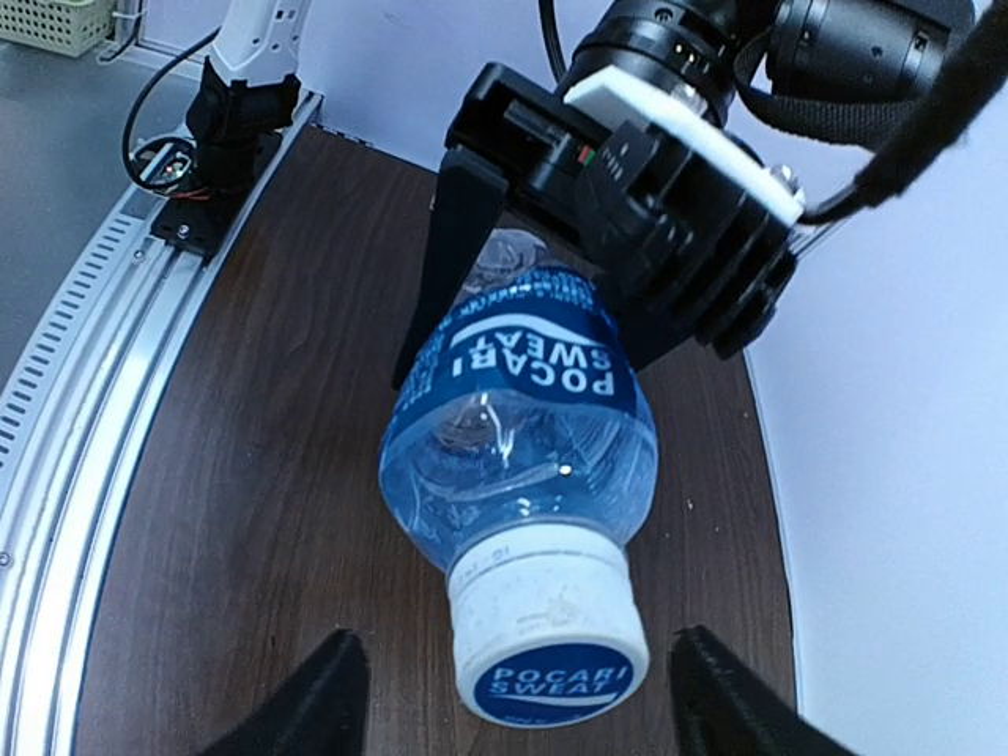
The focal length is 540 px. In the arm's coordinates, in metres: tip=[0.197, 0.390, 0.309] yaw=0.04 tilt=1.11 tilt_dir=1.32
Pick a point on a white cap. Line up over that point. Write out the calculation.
White cap: pixel (552, 646)
Going straight down, the gripper lands at: (520, 660)
Gap right in the picture ≈ -0.012 m, ignoring height (the point only appears right of the landing spot because of the viewpoint)
Gap up in the picture ≈ -0.001 m
Picture right, in the arm's axes = (cos(yaw), sin(yaw)) = (cos(0.04), sin(0.04)) = (0.999, 0.040)
Picture up, in the arm's axes = (-sin(yaw), cos(yaw)) = (-0.040, 0.999)
Move = gap right × picture right + gap up × picture up = -0.012 × (0.999, 0.040) + (-0.001) × (-0.040, 0.999) = (-0.012, -0.001) m
Goal = tip + move = (0.197, 0.390) + (-0.012, -0.001) = (0.185, 0.389) m
Distance to move = √((-0.012)² + (-0.001)²) = 0.012 m
Lined up to begin with (within 0.02 m)? 0.012 < 0.02, so yes
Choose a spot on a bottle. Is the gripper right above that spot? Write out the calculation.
Bottle: pixel (520, 452)
Going straight down, the gripper lands at: (520, 660)
Gap right in the picture ≈ -0.009 m
Gap up in the picture ≈ 0.036 m
Picture right, in the arm's axes = (cos(yaw), sin(yaw)) = (cos(0.04), sin(0.04)) = (0.999, 0.040)
Picture up, in the arm's axes = (-sin(yaw), cos(yaw)) = (-0.040, 0.999)
Move = gap right × picture right + gap up × picture up = -0.009 × (0.999, 0.040) + 0.036 × (-0.040, 0.999) = (-0.010, 0.036) m
Goal = tip + move = (0.197, 0.390) + (-0.010, 0.036) = (0.187, 0.426) m
Distance to move = √((-0.010)² + 0.036²) = 0.037 m
Lined up (within 0.02 m)? 0.037 ≥ 0.02, so no
